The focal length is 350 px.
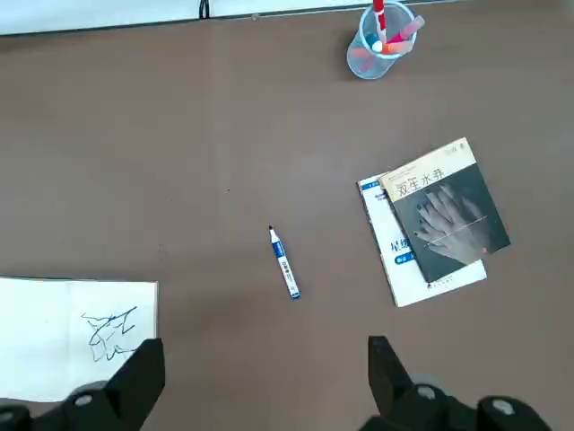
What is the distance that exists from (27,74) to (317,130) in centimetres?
52.0

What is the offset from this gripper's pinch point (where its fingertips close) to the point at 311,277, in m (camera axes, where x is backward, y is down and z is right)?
(-0.471, 0.053, 0.051)

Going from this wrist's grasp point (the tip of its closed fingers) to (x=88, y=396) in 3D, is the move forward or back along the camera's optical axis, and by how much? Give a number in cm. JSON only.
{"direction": "back", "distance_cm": 5.9}

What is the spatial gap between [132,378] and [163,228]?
21.09 inches

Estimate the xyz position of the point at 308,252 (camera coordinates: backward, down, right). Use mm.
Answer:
(-626, 64, 37)

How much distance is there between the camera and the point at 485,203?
60.5 centimetres

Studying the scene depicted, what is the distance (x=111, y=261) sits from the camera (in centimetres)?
61.5

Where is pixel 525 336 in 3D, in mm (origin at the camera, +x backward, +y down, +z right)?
(-639, 221, 440)

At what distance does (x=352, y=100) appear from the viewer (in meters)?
0.624

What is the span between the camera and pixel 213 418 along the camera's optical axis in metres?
0.625

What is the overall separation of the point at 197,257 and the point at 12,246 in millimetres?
327

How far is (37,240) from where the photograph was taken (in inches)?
24.04

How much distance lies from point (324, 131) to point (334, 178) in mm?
85

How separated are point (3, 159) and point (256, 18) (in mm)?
512

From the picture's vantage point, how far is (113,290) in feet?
1.993

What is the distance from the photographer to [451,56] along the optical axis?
2.060 feet

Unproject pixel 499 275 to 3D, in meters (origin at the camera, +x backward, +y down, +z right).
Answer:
(-0.636, 0.107, 0.389)

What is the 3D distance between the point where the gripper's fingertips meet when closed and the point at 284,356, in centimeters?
51.2

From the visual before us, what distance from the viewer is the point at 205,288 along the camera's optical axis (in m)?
0.621

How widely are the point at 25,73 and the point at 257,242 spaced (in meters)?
0.506

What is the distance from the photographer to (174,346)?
2.039 feet

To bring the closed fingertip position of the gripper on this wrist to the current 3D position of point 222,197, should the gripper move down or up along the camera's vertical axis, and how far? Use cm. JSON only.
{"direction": "up", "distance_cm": 8.9}
